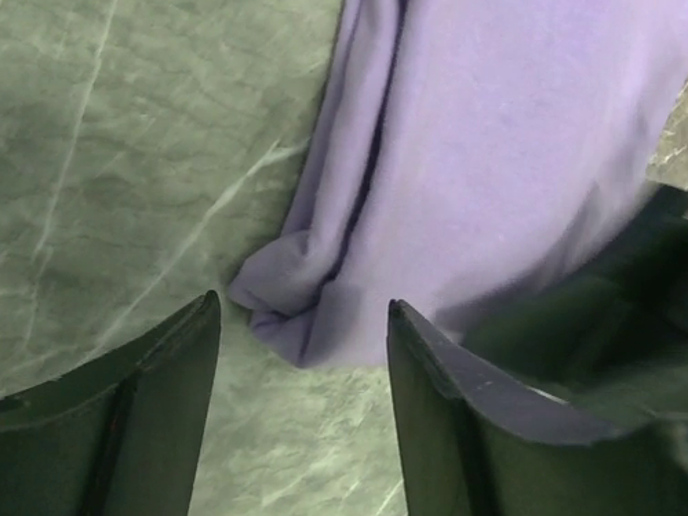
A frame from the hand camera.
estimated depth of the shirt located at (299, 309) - 7.1 inches.
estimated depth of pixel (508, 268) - 9.0 inches.
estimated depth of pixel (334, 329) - 6.9 inches.
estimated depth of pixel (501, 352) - 7.8 inches.
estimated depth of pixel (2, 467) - 2.0 inches.
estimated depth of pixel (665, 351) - 8.5 inches.
